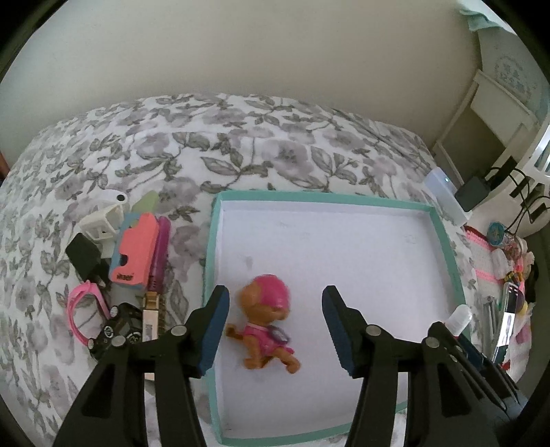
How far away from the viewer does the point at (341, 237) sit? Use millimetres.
About 223 mm.
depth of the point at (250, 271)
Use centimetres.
Depth: 19.4 cm.
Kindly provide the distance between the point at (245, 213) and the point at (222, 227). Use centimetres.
Estimated: 2.8 cm.
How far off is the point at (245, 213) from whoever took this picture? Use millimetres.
222 mm, roughly.
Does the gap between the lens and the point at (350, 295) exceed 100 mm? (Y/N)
Y
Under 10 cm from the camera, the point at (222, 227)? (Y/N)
N
